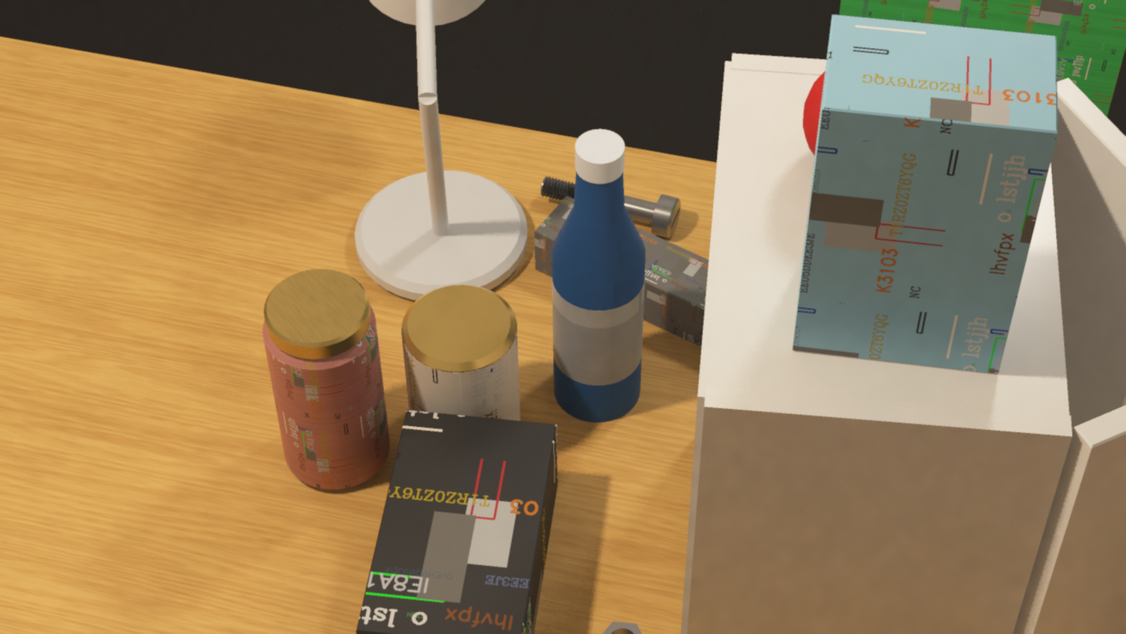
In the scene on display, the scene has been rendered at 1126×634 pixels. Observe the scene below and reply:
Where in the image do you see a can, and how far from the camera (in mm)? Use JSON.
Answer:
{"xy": [462, 353], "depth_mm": 1261}

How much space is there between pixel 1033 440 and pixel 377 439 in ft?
1.657

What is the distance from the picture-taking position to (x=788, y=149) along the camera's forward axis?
106.0 cm

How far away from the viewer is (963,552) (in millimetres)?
1009

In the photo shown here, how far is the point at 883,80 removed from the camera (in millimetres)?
860

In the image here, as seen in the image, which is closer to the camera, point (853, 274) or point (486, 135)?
point (853, 274)

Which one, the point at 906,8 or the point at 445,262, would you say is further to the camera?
the point at 445,262

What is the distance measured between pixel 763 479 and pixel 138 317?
0.606 metres

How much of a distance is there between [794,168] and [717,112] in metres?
1.646

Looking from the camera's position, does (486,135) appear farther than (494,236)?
Yes

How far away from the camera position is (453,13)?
1409 millimetres

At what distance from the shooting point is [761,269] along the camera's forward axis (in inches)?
39.48

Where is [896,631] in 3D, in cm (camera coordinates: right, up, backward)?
(17.8, -16.8, -107.0)

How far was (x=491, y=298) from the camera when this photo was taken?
1291mm

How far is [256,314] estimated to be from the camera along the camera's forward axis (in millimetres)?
1430

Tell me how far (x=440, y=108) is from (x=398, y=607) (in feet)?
5.155

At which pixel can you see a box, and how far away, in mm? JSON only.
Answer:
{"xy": [924, 191], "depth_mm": 875}

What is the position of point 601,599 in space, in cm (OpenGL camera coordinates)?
(2.4, -17.9, -126.9)

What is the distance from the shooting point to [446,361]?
1.256 m
